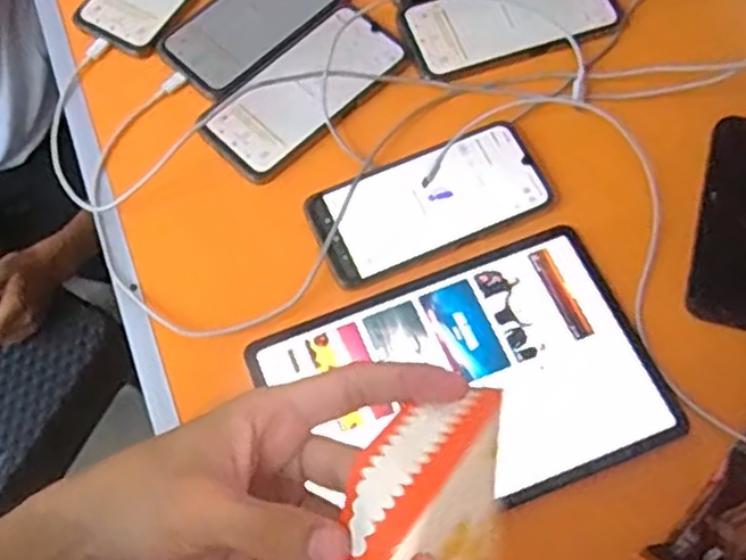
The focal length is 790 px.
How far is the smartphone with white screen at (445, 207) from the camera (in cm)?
57.8
